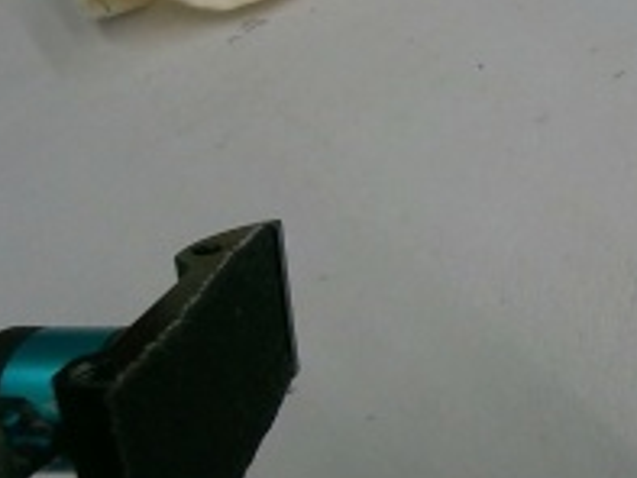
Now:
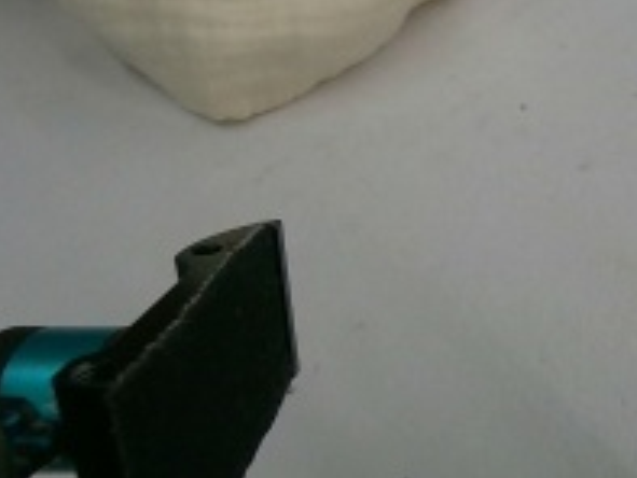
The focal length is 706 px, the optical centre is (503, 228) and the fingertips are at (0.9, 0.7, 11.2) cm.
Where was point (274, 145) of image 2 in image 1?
[234, 109]
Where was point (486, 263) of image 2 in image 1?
[450, 215]
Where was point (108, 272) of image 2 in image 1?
[77, 245]
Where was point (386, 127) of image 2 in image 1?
[344, 88]
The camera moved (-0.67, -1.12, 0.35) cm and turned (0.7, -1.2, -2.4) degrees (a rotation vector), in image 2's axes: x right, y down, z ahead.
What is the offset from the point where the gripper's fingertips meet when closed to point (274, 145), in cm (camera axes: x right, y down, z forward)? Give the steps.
Same point in image 1: (234, 109)
Lens distortion: small
Without the rotation = (234, 109) rotated by (-0.7, 1.2, 2.4) degrees = (256, 108)
Shift in y = 108 − 145 = -37 px
Pixels from centre = 108 − 228 = -120 px
Depth = (focal length × move down − pixels from centre × move ahead) ÷ shift = (706 × (-1.12) − (-120) × 0.35) ÷ (-37) = (-790.72 − (-42)) ÷ (-37) = -748.72 ÷ (-37) = 20.2 cm
Right of the camera = (x − centre x) × depth ÷ focal length = (274 − 503) × 20.2 ÷ 706 = -6.6 cm
Down from the camera = (y − centre y) × depth ÷ focal length = (145 − 228) × 20.2 ÷ 706 = -2.4 cm
Offset = (right, down, depth) − fingertips = (-6.6, -2.4, 20.2) − (0.9, 0.7, 11.2) = (-7.5, -3.1, 9.0) cm
Would the fingertips close on that exact spot? no
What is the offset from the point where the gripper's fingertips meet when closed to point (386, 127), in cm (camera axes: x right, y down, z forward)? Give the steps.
Same point in image 1: (344, 88)
Lens distortion: small
Without the rotation = (344, 88) rotated by (-0.7, 1.2, 2.4) degrees = (366, 91)
Shift in y = 91 − 127 = -36 px
Pixels from centre = 91 − 228 = -137 px
Depth = (focal length × move down − pixels from centre × move ahead) ÷ shift = (706 × (-1.12) − (-137) × 0.35) ÷ (-36) = (-790.72 − (-47.95)) ÷ (-36) = -742.77 ÷ (-36) = 20.6 cm
Right of the camera = (x − centre x) × depth ÷ focal length = (386 − 503) × 20.6 ÷ 706 = -3.4 cm
Down from the camera = (y − centre y) × depth ÷ focal length = (127 − 228) × 20.6 ÷ 706 = -2.9 cm
Offset = (right, down, depth) − fingertips = (-3.4, -2.9, 20.6) − (0.9, 0.7, 11.2) = (-4.3, -3.6, 9.4) cm
Would the fingertips close on that exact spot? no
